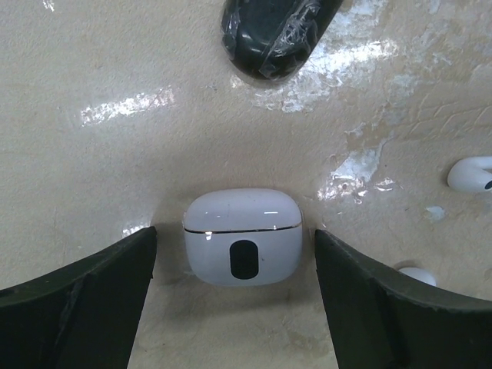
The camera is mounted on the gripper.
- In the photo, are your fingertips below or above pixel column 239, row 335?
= above
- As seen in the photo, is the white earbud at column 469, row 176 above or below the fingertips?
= above
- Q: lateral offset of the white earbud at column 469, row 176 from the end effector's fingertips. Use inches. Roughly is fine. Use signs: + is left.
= -4
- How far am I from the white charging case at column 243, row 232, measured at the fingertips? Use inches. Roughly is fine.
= 1
